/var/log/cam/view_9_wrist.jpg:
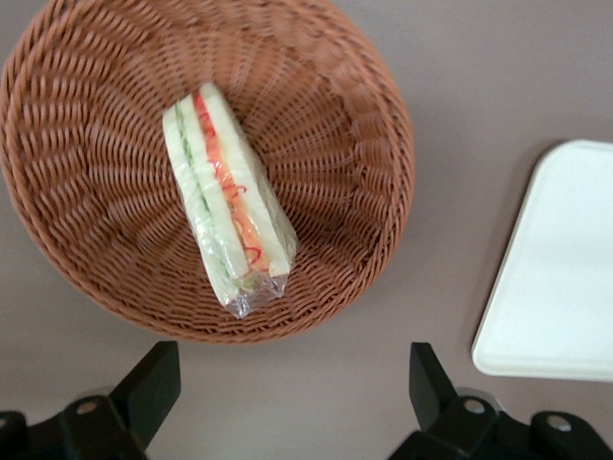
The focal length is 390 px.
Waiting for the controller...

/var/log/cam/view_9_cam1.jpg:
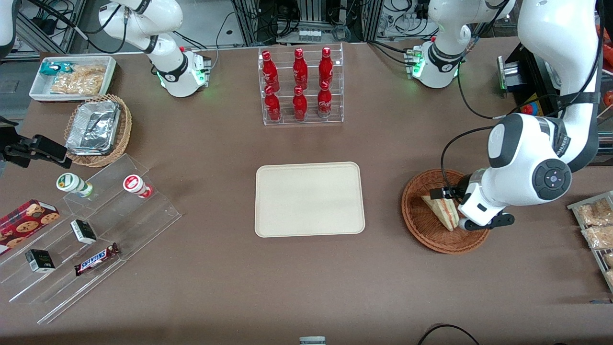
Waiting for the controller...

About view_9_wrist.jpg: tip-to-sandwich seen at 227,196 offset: left: 5.1 centimeters, then up: 5.4 centimeters, then forward: 9.9 centimeters
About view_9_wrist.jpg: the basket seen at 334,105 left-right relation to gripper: right
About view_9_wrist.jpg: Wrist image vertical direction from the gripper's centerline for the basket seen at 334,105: up
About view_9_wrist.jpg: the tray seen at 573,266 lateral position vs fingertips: right: 26.3 centimeters
